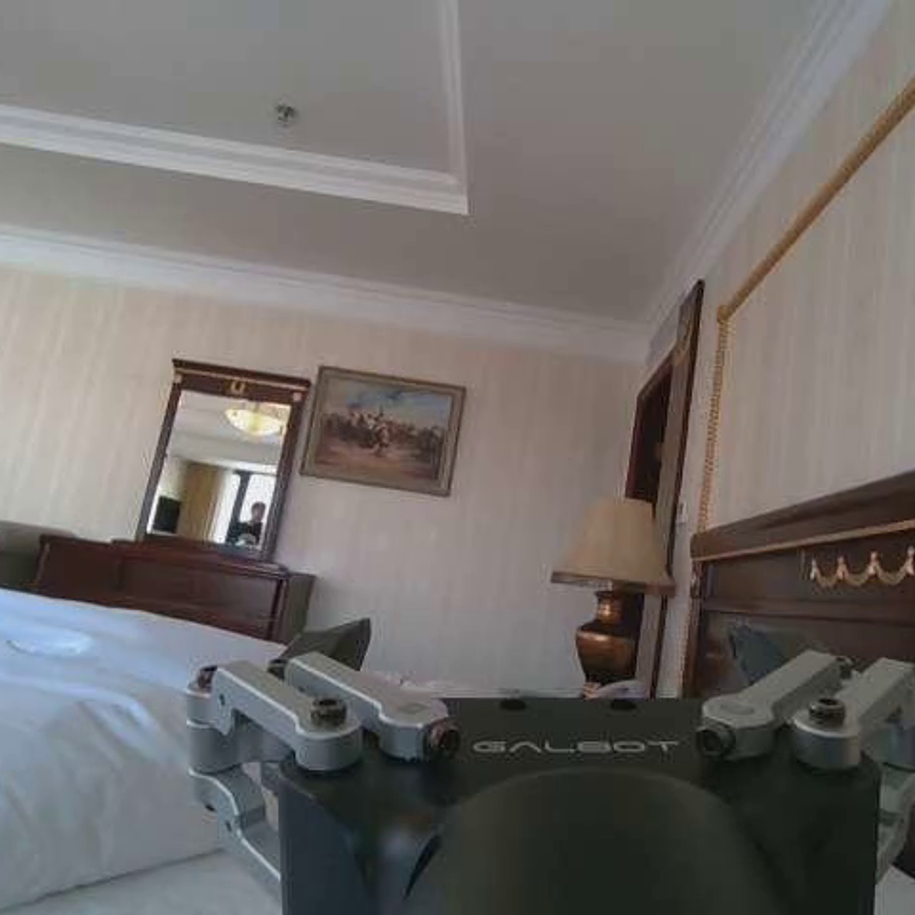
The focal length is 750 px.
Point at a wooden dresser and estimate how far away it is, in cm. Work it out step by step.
Location: (258, 599)
Opposite edges: (41, 555), (305, 607)
Size in pixels = √((305 - 41)² + (607 - 555)²) = 269 px
Actual size ≈ 121.8 cm
Distance from the camera = focal length × actual size / size in pixels = 750 × 121.8 / 269 = 339.6 cm
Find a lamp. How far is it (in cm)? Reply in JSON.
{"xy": [612, 557], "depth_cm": 256.6}
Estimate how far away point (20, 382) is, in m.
4.055
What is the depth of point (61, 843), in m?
0.712
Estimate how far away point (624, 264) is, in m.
3.505
